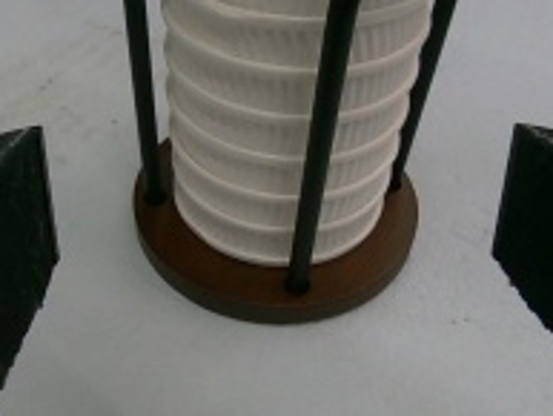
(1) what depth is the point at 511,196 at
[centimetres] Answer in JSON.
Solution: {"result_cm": 11.4}
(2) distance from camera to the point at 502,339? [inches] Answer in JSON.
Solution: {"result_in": 8.3}
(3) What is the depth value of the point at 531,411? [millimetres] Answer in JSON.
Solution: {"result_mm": 193}
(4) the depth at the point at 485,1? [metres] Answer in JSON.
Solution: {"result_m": 0.389}
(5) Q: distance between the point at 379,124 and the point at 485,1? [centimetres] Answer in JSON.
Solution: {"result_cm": 25.0}
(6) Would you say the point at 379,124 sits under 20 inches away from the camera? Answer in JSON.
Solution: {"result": true}
